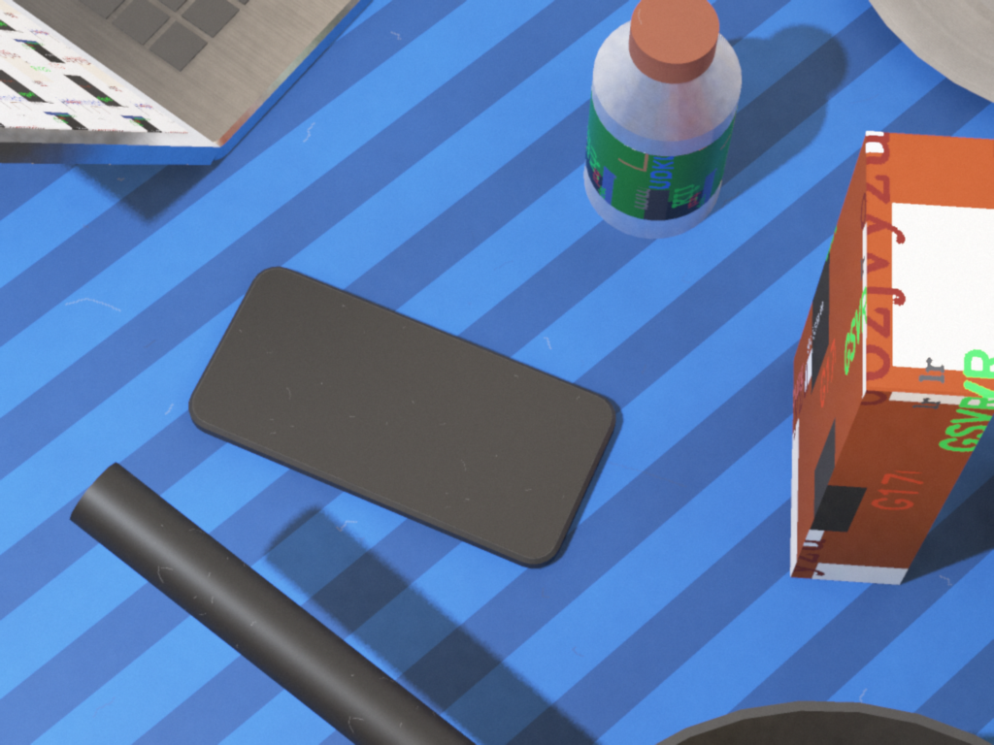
What's the depth to the bottle seen at (661, 118)?
Answer: 772 mm
How far does the camera sit from the box seen at (894, 357)?
Answer: 640 mm
How far from the camera would you say the phone seen at (404, 416) is?
Answer: 806 mm
Depth reading at the spot at (57, 315)?
Answer: 830 mm
The spot at (180, 71) vs the spot at (925, 522): how much deeper into the scene is the first?
Answer: 127 mm
Need depth of the spot at (215, 704) from the camera.
Answer: 772 mm
how far the box seen at (894, 357) from the spot at (180, 71)
Answer: 339 mm
Give me the range from the camera to the spot at (450, 710).
Answer: 771 mm
